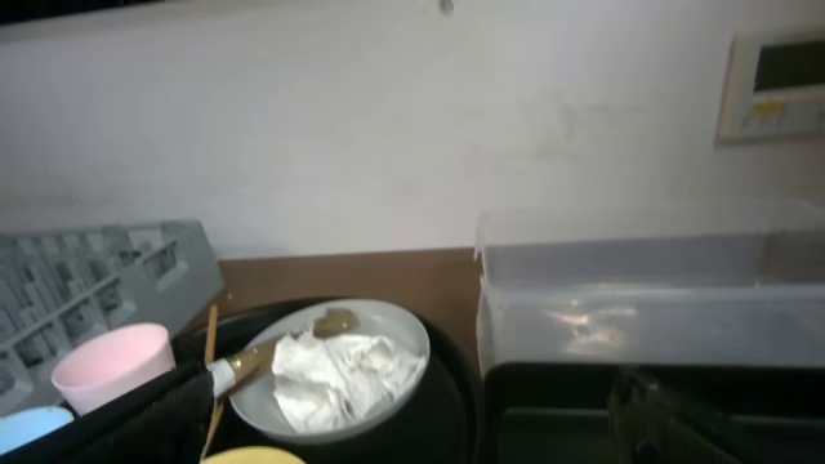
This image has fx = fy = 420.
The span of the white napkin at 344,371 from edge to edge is 7.3 centimetres.
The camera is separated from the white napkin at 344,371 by 33.2 centimetres.
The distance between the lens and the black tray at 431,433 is 32.1 centimetres.
